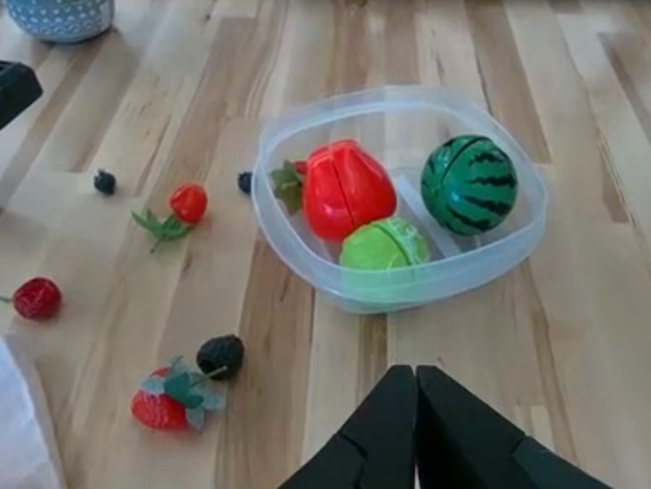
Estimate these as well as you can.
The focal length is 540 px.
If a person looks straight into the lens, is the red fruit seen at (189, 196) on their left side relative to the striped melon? no
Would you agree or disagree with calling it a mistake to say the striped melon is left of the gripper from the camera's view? agree
